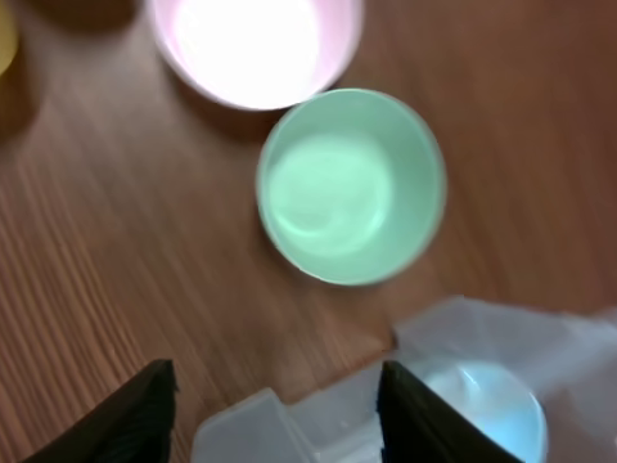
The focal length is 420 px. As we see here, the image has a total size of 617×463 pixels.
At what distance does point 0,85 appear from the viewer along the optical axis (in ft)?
0.785

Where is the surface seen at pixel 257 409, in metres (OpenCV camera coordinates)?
(-0.036, 0.127, 0.295)

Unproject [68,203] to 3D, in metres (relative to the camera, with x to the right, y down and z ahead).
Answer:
(-0.152, -0.018, 0.254)

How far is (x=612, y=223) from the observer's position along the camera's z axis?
14.79 inches

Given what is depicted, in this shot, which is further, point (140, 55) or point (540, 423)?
point (540, 423)

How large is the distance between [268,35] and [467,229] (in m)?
0.208

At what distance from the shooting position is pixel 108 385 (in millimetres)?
269

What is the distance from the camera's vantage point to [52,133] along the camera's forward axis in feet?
0.815

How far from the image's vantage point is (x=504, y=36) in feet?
1.095

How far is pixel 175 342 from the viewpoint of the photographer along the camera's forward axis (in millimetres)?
279

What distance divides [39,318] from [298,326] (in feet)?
0.566

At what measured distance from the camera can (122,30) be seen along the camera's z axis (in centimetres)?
25.6

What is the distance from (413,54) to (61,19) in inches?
9.41

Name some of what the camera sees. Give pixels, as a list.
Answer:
- container (536, 340)

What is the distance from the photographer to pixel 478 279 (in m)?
0.342

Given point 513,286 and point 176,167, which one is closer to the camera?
point 176,167

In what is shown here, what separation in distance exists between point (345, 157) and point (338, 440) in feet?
0.696

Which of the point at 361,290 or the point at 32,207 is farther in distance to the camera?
the point at 361,290
